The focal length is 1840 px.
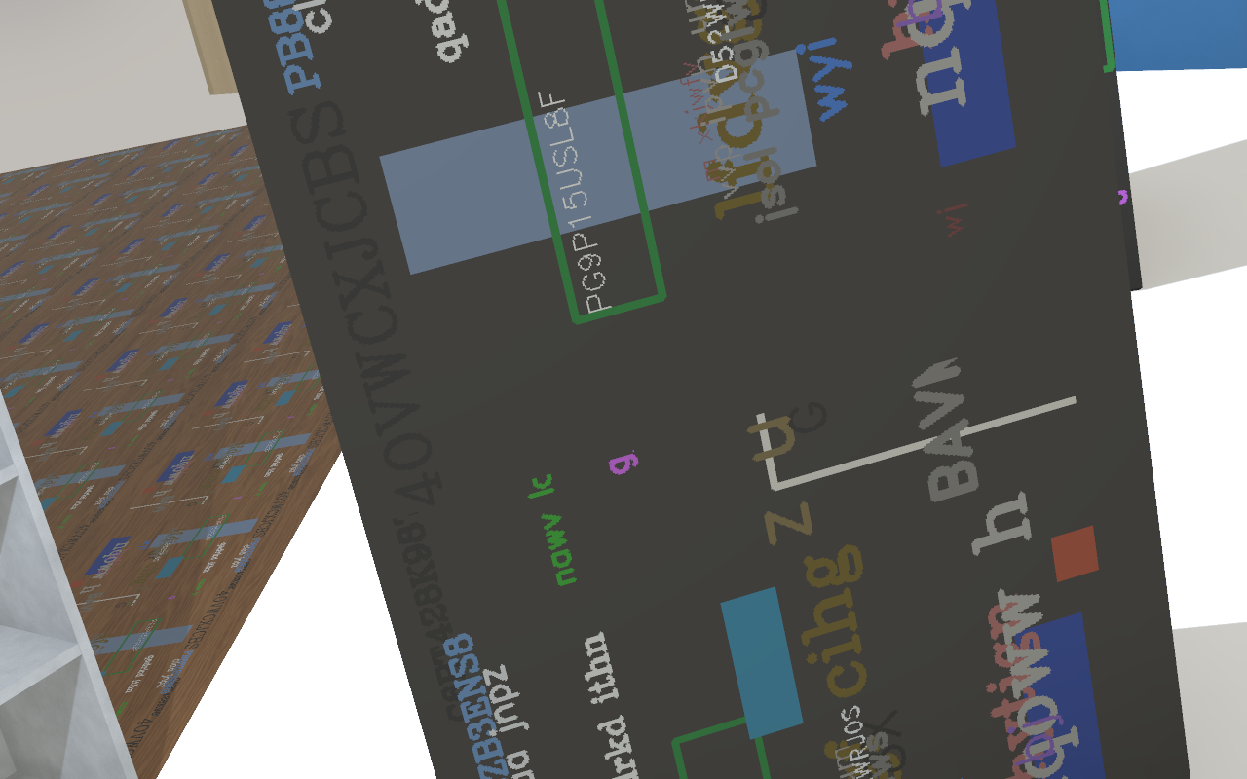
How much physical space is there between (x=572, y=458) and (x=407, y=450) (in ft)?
0.06

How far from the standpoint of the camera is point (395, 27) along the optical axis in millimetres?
196

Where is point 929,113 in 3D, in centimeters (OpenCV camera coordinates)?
(3.5, -3.2, 21.3)

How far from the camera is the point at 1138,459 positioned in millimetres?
232

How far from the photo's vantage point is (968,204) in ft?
0.71

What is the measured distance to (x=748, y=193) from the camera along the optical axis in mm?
211

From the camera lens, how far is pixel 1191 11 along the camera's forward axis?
0.64m

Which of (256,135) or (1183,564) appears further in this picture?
(1183,564)

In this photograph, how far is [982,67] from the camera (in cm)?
21.2

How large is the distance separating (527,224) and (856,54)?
4.2cm

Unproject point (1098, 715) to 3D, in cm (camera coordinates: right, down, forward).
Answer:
(6.3, 4.3, 24.3)

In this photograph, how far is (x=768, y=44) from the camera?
0.675ft

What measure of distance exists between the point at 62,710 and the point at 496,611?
5.307 feet

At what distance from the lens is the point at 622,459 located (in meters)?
0.22

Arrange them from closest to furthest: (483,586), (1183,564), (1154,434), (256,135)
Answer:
(256,135)
(483,586)
(1183,564)
(1154,434)

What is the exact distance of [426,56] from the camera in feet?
0.65

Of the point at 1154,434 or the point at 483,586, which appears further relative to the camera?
the point at 1154,434

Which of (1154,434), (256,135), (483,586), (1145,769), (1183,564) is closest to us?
(256,135)

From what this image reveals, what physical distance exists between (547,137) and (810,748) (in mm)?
86

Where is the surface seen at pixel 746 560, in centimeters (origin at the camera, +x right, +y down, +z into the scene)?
(1.5, 2.1, 22.5)

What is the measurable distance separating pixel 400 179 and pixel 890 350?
62 mm

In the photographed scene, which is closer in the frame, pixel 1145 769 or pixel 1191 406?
pixel 1145 769

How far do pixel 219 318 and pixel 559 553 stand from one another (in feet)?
10.43
